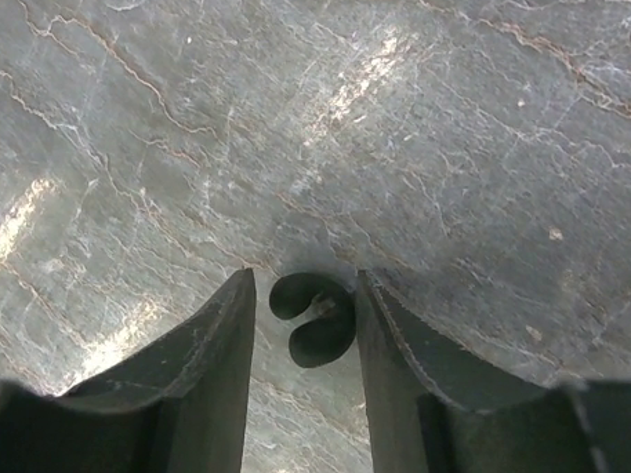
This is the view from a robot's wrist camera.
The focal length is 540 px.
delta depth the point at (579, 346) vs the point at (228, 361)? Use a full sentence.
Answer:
The point at (579, 346) is farther from the camera than the point at (228, 361) by 3.4 cm.
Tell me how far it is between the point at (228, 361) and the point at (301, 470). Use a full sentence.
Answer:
Going straight from the point at (228, 361) to the point at (301, 470) covers 8.6 cm.
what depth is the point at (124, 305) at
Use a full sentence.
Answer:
The camera depth at the point at (124, 305) is 18.5 cm.
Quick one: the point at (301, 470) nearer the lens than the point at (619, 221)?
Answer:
No.
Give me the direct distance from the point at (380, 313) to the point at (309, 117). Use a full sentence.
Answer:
Measured in 3D, the distance from the point at (380, 313) to the point at (309, 117) is 6.5 cm.
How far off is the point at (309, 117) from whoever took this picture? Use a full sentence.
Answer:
The photo places the point at (309, 117) at a depth of 15.1 cm.
